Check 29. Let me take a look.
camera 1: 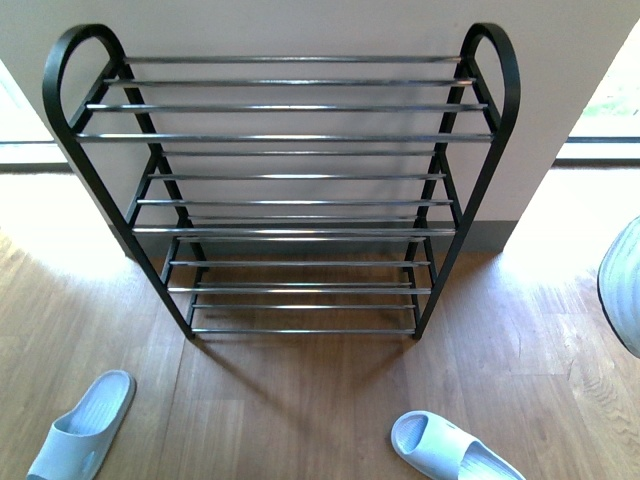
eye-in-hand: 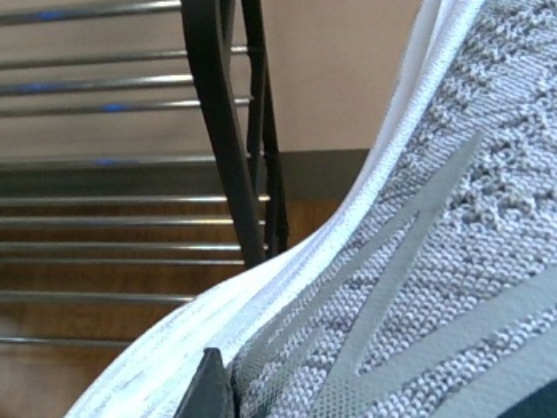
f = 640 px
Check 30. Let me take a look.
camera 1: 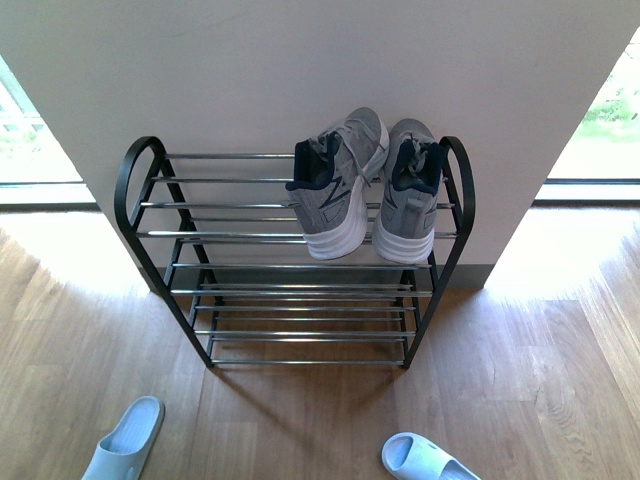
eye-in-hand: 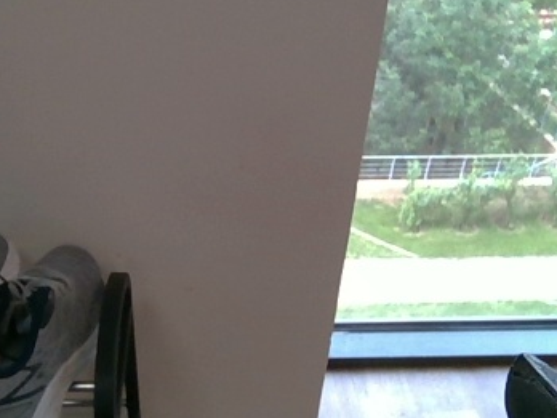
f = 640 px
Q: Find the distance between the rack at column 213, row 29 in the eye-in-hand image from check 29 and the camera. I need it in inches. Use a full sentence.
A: Along the camera's viewing axis, the rack at column 213, row 29 in the eye-in-hand image from check 29 is 11.9 inches out.
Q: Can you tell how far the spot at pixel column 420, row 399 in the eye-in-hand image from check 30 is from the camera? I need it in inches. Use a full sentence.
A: The distance from the camera to the spot at pixel column 420, row 399 in the eye-in-hand image from check 30 is 47.0 inches.
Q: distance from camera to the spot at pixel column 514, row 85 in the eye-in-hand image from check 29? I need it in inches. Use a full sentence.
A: The image puts the spot at pixel column 514, row 85 in the eye-in-hand image from check 29 at a depth of 3.7 inches.
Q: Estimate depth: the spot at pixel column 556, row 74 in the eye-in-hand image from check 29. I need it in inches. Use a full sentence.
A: From where the picture was taken, the spot at pixel column 556, row 74 in the eye-in-hand image from check 29 is about 3.5 inches away.
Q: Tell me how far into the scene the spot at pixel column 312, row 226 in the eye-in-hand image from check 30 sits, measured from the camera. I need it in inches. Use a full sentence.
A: The spot at pixel column 312, row 226 in the eye-in-hand image from check 30 lies at roughly 25.3 inches from the camera.
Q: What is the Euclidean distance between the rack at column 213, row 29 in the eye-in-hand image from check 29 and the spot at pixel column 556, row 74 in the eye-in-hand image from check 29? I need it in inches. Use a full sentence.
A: The distance separating the rack at column 213, row 29 in the eye-in-hand image from check 29 and the spot at pixel column 556, row 74 in the eye-in-hand image from check 29 is roughly 9.2 inches.
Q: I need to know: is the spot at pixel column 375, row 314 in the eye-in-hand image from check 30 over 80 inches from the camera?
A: No
